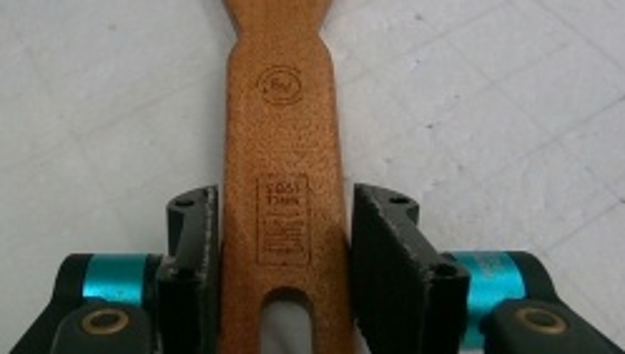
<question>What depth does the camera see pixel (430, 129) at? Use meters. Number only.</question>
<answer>0.135</answer>
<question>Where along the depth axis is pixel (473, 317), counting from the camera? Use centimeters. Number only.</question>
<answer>7.4</answer>
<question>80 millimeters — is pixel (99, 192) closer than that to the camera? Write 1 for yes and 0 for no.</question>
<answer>0</answer>
